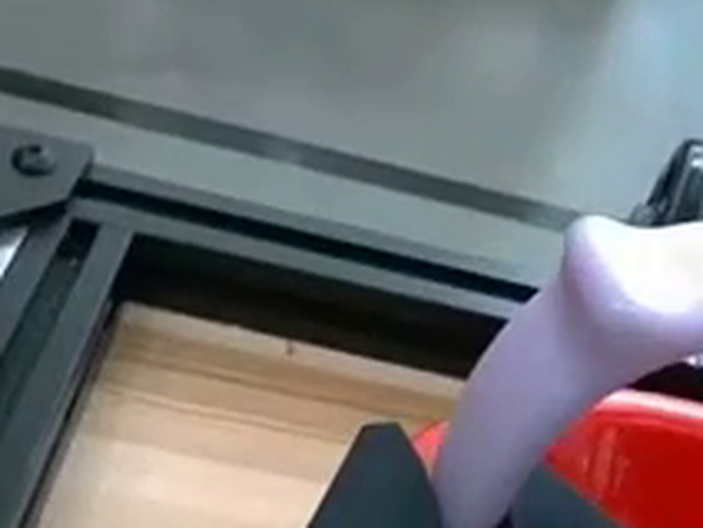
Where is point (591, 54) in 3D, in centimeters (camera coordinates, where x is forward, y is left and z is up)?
(240.6, -53.8, 46.5)

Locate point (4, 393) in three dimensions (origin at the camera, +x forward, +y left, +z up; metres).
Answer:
(0.191, 0.061, -0.023)

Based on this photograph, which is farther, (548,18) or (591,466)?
(548,18)

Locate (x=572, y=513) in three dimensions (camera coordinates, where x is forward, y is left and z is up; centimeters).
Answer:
(8.5, -1.8, -2.0)

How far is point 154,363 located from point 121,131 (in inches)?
65.19

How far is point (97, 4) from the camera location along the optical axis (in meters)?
2.12

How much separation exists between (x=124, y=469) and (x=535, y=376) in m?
0.14

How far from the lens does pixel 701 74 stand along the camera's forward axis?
8.033 ft

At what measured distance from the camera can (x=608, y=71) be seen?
2.37 m

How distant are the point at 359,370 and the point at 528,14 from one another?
2.38 meters

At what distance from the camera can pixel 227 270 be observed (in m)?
0.23

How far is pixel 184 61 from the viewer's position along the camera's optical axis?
203.5cm

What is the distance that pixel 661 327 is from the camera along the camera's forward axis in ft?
0.25

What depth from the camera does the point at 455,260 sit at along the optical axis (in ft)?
0.80

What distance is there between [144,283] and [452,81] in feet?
6.57

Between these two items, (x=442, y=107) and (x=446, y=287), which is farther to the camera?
(x=442, y=107)

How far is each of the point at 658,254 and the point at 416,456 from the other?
0.03 meters

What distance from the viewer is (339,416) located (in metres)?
0.23

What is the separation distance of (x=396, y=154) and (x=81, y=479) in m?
1.76

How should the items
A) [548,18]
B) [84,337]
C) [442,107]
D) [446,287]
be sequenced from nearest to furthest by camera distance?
[84,337] < [446,287] < [442,107] < [548,18]

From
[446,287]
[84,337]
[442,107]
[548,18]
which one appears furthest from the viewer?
[548,18]

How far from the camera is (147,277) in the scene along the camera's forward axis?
0.23 meters
